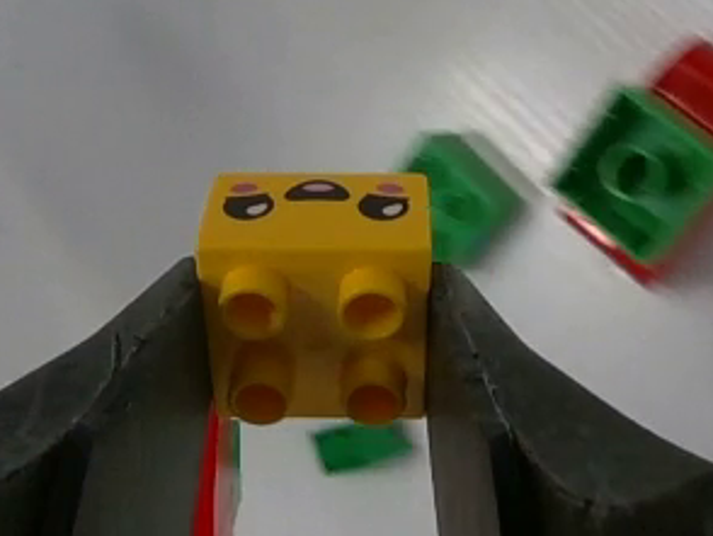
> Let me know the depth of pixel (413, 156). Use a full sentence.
As far as I can tell, pixel (413, 156) is 290mm from the camera.
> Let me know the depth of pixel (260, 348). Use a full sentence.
As far as I can tell, pixel (260, 348) is 135mm from the camera.
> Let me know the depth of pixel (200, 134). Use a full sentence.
As far as I can tell, pixel (200, 134) is 345mm from the camera.
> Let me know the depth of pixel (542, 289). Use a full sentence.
As far as I can tell, pixel (542, 289) is 281mm from the camera.
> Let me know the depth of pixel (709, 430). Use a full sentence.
As far as I can tell, pixel (709, 430) is 261mm from the camera.
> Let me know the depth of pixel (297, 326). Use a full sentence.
As far as I can tell, pixel (297, 326) is 132mm from the camera.
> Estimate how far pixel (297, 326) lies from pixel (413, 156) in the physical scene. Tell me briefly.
Pixel (413, 156) and pixel (297, 326) are 165mm apart.
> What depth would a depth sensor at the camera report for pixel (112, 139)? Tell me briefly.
Pixel (112, 139) has a depth from the camera of 371mm.
